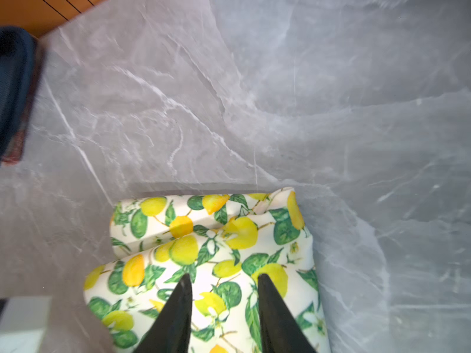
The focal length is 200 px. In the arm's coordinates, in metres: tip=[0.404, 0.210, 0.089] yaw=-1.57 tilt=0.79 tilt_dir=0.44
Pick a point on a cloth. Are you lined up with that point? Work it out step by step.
Cloth: at (222, 238)
Where the gripper would land if lowered vertically: (249, 264)
Error right in the image ≈ -0.017 m
Error up in the image ≈ 0.016 m
Image right, in the arm's axes = (cos(yaw), sin(yaw)) = (cos(-1.57), sin(-1.57)) = (0.001, -1.000)
Image up, in the arm's axes = (-sin(yaw), cos(yaw)) = (1.000, 0.001)
Move = error right * image right + error up * image up = -0.017 * (0.001, -1.000) + 0.016 * (1.000, 0.001) = (0.016, 0.017) m
New position = tip + move = (0.404, 0.210) + (0.016, 0.017) = (0.420, 0.227) m
Distance to move = sqrt(0.016^2 + 0.017^2) = 0.023 m
Lined up (within 0.02 m)? 0.023 >= 0.02, so no
